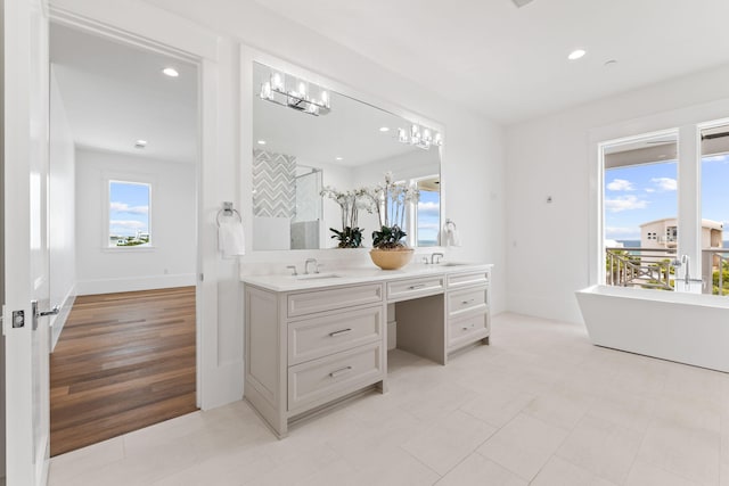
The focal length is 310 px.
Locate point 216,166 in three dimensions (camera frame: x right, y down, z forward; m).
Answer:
(-0.98, -0.51, 2.07)

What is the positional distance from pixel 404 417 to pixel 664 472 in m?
1.24

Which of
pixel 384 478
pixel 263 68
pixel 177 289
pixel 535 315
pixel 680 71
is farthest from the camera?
pixel 177 289

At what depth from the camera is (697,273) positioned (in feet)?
10.7

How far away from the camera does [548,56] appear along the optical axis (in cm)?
296

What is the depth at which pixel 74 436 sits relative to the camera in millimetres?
1741

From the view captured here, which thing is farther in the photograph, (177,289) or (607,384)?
(177,289)

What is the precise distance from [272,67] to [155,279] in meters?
5.97

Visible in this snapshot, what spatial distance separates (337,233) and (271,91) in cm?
123

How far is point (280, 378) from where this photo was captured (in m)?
1.73

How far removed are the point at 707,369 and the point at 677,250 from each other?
137 cm

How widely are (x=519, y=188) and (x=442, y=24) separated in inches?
111

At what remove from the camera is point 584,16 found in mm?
2420

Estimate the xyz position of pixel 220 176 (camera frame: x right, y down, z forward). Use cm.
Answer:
(-96, -44, 208)

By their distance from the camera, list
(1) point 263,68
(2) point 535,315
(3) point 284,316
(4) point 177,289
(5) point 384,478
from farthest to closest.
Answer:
(4) point 177,289 > (2) point 535,315 > (1) point 263,68 > (3) point 284,316 > (5) point 384,478

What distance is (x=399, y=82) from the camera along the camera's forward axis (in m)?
3.21

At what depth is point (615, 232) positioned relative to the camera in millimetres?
3957

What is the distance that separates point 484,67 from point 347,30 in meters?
1.49

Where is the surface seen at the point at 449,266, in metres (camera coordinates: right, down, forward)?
(0.82, 0.23, 3.03)

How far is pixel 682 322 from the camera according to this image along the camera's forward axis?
2695mm

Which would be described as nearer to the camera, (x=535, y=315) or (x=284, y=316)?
(x=284, y=316)

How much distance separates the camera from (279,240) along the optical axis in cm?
238

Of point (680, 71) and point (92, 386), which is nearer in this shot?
point (92, 386)
